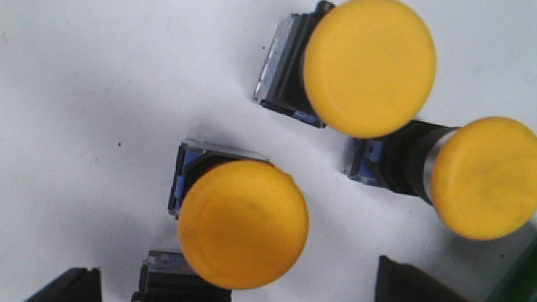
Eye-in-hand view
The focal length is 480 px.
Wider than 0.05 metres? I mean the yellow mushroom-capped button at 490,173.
nope
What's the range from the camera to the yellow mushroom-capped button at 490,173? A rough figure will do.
15 centimetres
